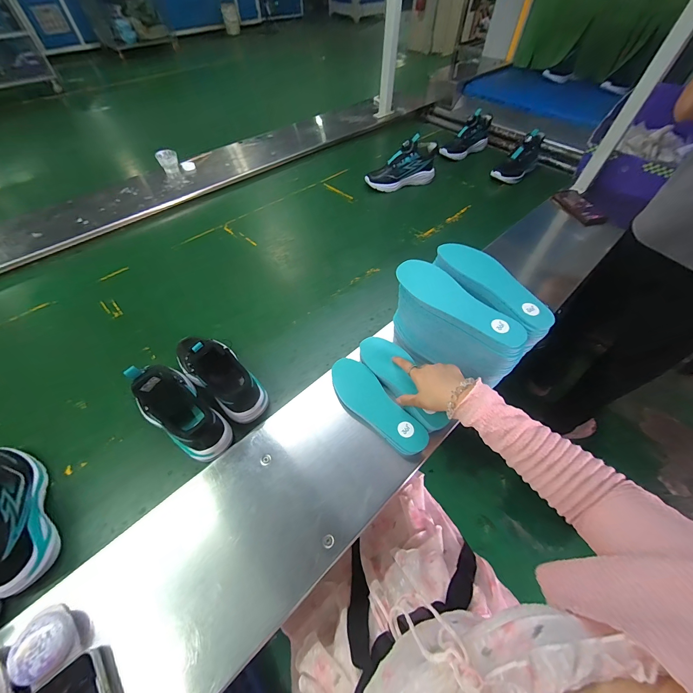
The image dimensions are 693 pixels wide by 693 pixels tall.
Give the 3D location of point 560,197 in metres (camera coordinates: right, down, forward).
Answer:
(0.657, -0.458, 0.923)

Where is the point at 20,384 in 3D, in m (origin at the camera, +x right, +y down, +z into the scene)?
(-0.642, 0.075, 0.594)

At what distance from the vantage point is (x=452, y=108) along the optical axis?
140.2cm

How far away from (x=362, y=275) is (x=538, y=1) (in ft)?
5.257

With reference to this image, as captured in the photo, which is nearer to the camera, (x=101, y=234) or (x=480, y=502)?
(x=101, y=234)

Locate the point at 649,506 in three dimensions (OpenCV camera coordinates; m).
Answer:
(0.318, 0.168, 0.316)

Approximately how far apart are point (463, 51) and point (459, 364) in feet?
7.476

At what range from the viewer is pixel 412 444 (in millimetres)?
489

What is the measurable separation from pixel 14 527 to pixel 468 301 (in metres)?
0.731

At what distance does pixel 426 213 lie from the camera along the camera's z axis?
124.1 cm

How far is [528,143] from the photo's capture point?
3.333ft

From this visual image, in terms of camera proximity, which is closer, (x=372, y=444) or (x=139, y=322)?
(x=372, y=444)

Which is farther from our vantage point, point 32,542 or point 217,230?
point 217,230

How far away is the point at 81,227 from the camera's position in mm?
864

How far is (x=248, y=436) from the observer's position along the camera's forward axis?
0.517 meters

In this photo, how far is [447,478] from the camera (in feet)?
3.684

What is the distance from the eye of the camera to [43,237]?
0.835m

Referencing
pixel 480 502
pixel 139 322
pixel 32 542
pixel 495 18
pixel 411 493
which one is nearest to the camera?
pixel 32 542

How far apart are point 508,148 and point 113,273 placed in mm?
1499

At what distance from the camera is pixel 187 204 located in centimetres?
95.2

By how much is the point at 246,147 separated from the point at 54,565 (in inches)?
50.42

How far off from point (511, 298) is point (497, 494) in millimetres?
899

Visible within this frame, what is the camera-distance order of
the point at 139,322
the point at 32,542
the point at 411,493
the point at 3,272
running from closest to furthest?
the point at 32,542 → the point at 411,493 → the point at 139,322 → the point at 3,272
